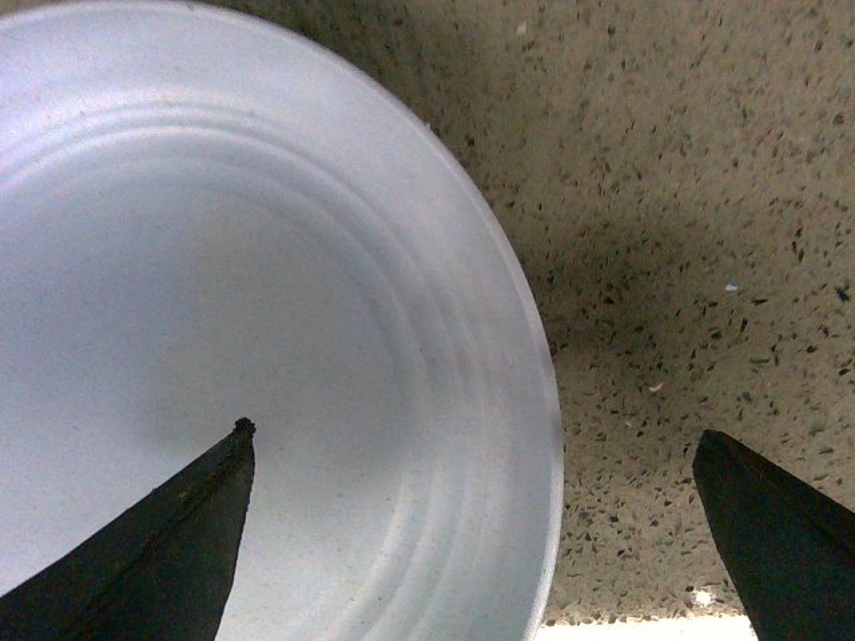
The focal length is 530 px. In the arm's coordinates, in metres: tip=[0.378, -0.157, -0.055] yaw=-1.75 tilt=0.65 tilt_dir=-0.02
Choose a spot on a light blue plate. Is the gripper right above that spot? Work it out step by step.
Light blue plate: pixel (201, 269)
Going straight down, the gripper lands at: (474, 433)
Error right in the image ~ -0.075 m
Error up in the image ~ 0.042 m
Image right, in the arm's axes = (cos(yaw), sin(yaw)) = (cos(-1.75), sin(-1.75)) = (-0.178, -0.984)
Image up, in the arm's axes = (-sin(yaw), cos(yaw)) = (0.984, -0.178)
Move = error right * image right + error up * image up = -0.075 * (-0.178, -0.984) + 0.042 * (0.984, -0.178) = (0.055, 0.066) m
Target = tip + move = (0.378, -0.157) + (0.055, 0.066) = (0.433, -0.091) m
Distance to move = sqrt(0.055**2 + 0.066**2) = 0.086 m
Lined up (within 0.02 m)? 0.086 >= 0.02, so no
